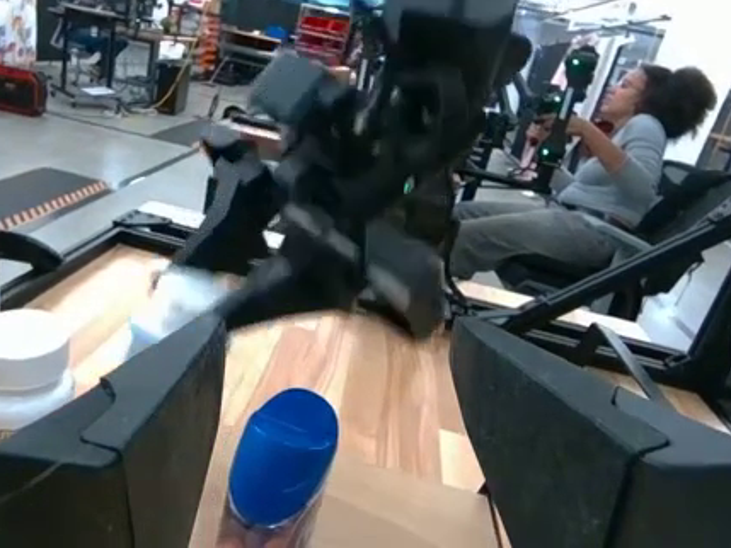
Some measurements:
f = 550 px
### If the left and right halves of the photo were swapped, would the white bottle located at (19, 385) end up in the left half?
no

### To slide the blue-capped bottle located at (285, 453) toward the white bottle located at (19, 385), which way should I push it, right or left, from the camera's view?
left

